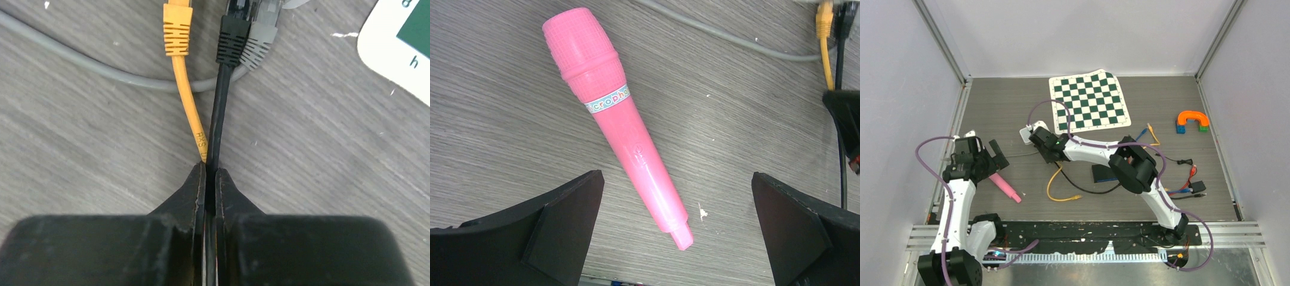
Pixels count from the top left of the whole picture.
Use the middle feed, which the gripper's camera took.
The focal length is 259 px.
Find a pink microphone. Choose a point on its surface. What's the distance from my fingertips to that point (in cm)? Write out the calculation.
Where the fingertips would meet: at (675, 175), depth ≈ 14.9 cm
Pink microphone: at (625, 143), depth ≈ 20.7 cm
Forward = object depth − fingertip depth = 20.7 − 14.9 = 5.8 cm
Right of the fingertips ≈ -4.2 cm
Down from the fingertips ≈ -1.9 cm
Distance = √(forward² + right² + down²) = √(5.8² + (-4.2)² + (-1.9)²) = 7.4 cm
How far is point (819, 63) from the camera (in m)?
0.277
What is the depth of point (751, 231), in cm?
30.8
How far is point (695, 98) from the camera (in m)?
0.249
